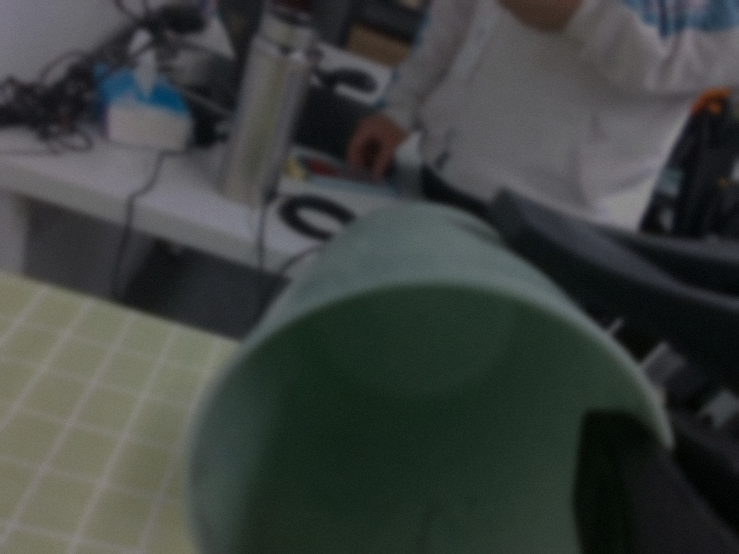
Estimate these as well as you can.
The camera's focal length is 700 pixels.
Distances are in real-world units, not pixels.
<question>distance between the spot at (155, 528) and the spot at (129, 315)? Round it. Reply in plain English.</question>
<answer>The distance from the spot at (155, 528) to the spot at (129, 315) is 25 centimeters.</answer>
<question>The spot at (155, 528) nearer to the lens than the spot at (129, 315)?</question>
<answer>Yes.</answer>
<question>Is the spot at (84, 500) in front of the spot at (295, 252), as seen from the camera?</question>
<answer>Yes.</answer>
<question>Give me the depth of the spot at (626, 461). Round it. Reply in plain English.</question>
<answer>The distance between the lens and the spot at (626, 461) is 10 centimeters.</answer>
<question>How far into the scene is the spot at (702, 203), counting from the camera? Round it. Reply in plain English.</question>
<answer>Measured from the camera, the spot at (702, 203) is 118 centimeters away.</answer>
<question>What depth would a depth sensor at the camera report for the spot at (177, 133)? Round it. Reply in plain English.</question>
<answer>The spot at (177, 133) is at a depth of 84 centimeters.</answer>
